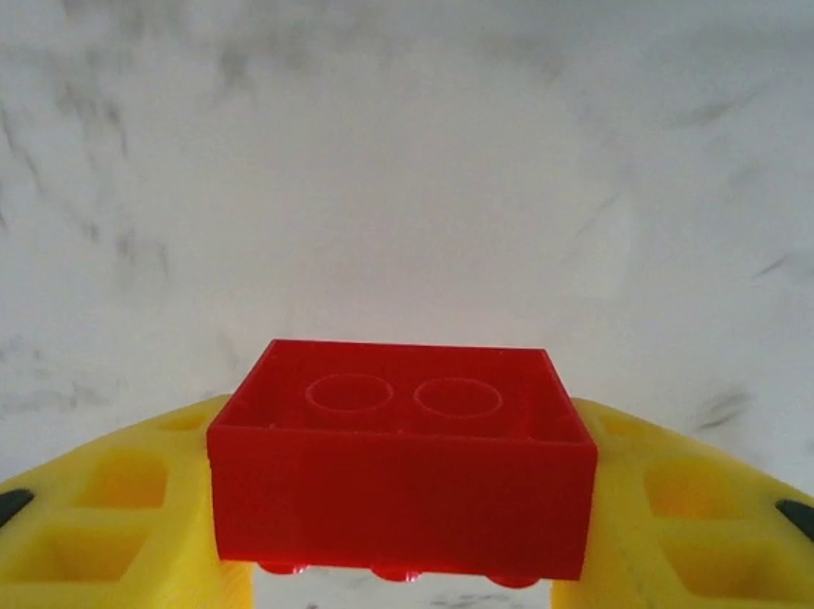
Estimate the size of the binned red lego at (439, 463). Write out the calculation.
Physical size: about 4.8 cm
Edge pixels: (209, 456), (594, 469)
Size in the image = sqrt((594 - 209)^2 + (469 - 456)^2) = 385 px
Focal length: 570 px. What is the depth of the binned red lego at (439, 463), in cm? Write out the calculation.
Depth = focal length * physical size / size in the image = 570 * 4.8 / 385 = 7.1 cm
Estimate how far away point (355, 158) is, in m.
0.127
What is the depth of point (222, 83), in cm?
12.5
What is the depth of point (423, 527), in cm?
6.7
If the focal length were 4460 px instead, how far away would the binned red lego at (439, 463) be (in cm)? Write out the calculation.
Depth = focal length * physical size / size in the image = 4460 * 4.8 / 385 = 55.6 cm
